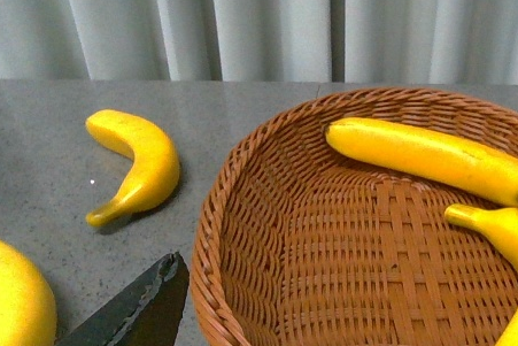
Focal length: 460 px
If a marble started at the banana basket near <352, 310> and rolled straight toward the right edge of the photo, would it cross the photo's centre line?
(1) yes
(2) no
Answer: (2) no
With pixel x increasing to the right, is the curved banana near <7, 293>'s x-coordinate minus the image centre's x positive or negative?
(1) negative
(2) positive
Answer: (1) negative
